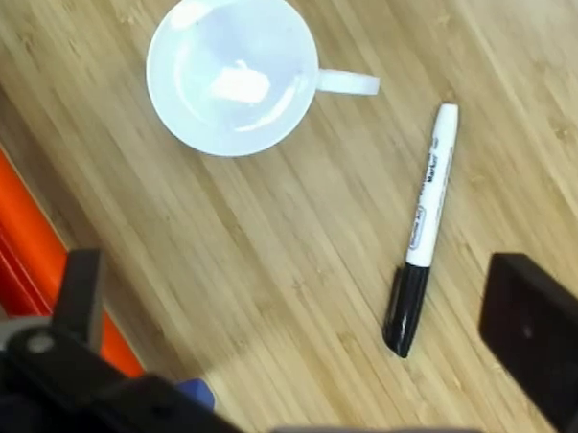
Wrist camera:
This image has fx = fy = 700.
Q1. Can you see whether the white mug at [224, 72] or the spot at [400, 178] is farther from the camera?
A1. The spot at [400, 178], I'd say.

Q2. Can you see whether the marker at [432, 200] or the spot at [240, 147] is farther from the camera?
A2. The marker at [432, 200], I'd say.

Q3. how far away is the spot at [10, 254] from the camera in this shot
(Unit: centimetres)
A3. It's 37.9cm away.

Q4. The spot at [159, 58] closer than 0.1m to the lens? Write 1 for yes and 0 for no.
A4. 0

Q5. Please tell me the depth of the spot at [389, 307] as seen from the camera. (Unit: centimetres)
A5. Looks like 40.5cm.

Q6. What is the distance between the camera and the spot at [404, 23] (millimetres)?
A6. I'd say 375mm.

